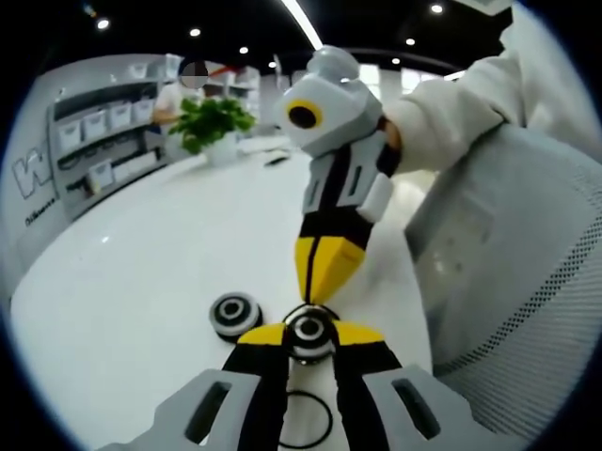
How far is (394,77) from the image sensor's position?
3.471 meters

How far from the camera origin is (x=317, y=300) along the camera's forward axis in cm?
12.5

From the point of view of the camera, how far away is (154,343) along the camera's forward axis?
0.391 feet

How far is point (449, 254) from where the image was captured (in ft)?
0.639

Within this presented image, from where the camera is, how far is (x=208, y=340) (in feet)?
0.432

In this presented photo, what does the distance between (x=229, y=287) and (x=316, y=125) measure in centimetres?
16.8

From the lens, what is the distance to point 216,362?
116 millimetres

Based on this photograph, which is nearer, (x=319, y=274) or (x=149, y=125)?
(x=319, y=274)

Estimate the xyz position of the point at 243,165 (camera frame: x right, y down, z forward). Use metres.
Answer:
(-0.219, -0.227, 0.653)

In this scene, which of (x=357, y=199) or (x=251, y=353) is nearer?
(x=251, y=353)

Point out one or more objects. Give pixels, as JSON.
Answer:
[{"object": "ring", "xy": [308, 307]}]

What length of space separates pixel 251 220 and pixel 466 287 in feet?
0.993

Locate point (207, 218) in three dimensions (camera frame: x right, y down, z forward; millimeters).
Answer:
(-171, -21, 319)

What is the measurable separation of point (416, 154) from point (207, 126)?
2.349 ft

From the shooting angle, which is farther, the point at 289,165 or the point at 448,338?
the point at 289,165

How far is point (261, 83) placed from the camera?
12.358 ft

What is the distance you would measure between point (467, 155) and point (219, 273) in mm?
337

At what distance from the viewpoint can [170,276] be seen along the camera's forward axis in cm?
19.6
